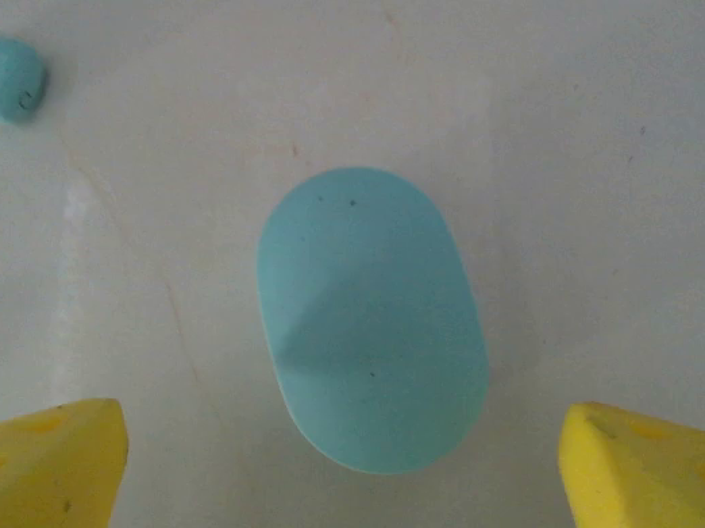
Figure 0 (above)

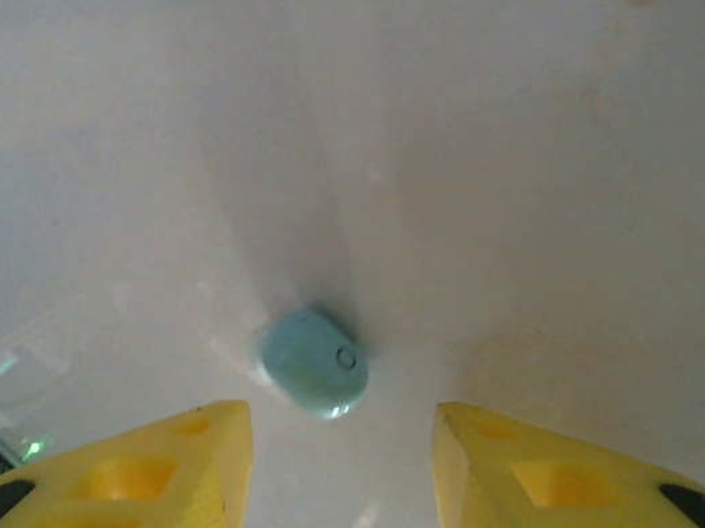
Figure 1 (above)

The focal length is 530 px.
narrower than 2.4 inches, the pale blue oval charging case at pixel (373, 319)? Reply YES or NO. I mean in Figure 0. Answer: YES
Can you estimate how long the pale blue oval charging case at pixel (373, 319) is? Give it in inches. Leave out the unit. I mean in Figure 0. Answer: 2.3
